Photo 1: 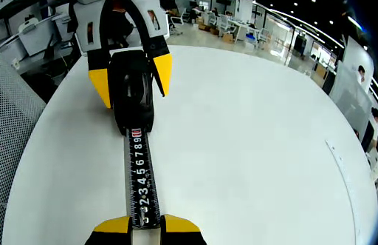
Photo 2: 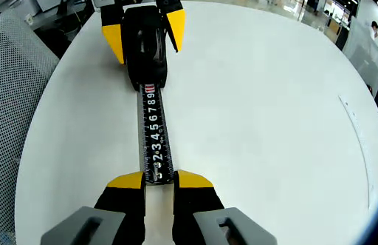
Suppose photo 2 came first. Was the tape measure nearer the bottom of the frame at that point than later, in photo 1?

No

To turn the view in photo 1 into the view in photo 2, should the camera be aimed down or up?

Down

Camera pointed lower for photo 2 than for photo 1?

Yes

